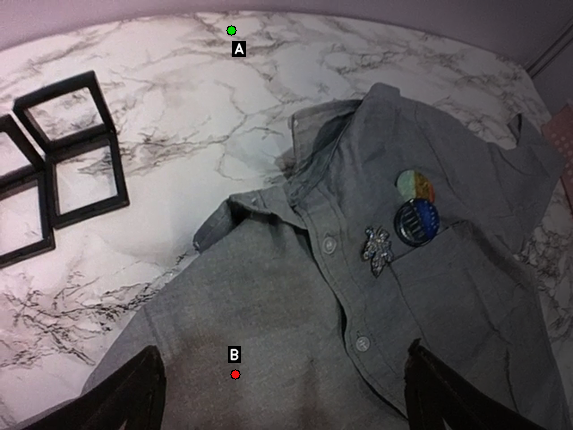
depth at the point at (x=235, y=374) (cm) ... 17.5
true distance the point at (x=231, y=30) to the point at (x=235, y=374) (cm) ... 34.7
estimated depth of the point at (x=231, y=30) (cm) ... 31.4
